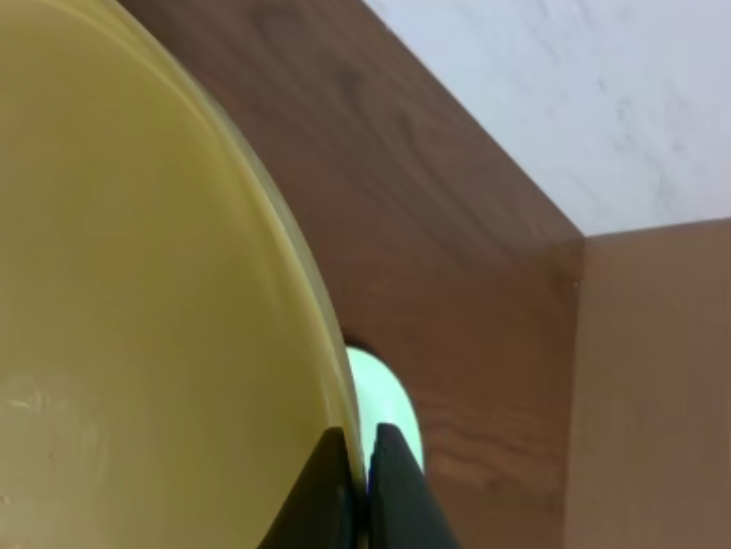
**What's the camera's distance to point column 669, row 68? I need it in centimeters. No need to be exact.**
About 53 centimeters.

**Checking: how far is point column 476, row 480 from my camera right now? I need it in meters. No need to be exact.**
That's 0.58 meters.

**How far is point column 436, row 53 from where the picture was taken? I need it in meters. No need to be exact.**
That's 0.56 meters.

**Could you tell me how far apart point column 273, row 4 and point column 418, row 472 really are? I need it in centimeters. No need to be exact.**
Around 43 centimeters, point to point.

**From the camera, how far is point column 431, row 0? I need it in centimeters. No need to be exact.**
Roughly 51 centimeters.

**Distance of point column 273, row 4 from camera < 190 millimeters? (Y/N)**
N

